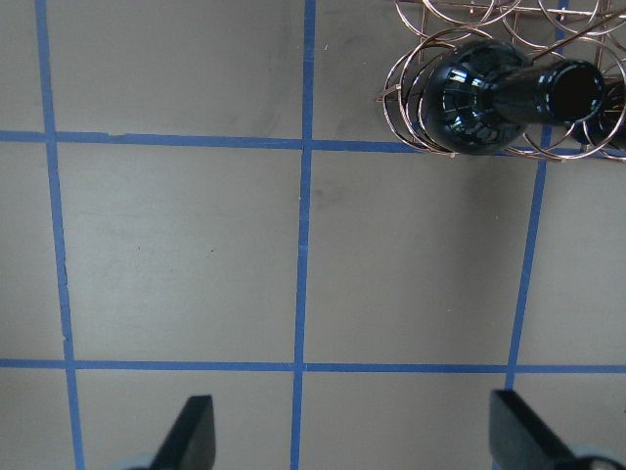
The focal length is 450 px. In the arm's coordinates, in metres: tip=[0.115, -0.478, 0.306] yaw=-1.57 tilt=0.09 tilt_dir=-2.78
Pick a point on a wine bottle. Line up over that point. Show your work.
Wine bottle: pixel (485, 92)
Going straight down, the gripper lands at: (318, 240)
Error right in the image ≈ 0.090 m
Error up in the image ≈ 0.120 m
Image right, in the arm's axes = (cos(yaw), sin(yaw)) = (cos(-1.57), sin(-1.57)) = (0.001, -1.000)
Image up, in the arm's axes = (-sin(yaw), cos(yaw)) = (1.000, 0.001)
Move = error right × image right + error up × image up = 0.090 × (0.001, -1.000) + 0.120 × (1.000, 0.001) = (0.120, -0.090) m
Target = tip + move = (0.115, -0.478) + (0.120, -0.090) = (0.235, -0.568) m
Distance to move = √(0.120² + (-0.090)²) = 0.150 m
Lined up already (within 0.02 m)? 0.150 ≥ 0.02, so no
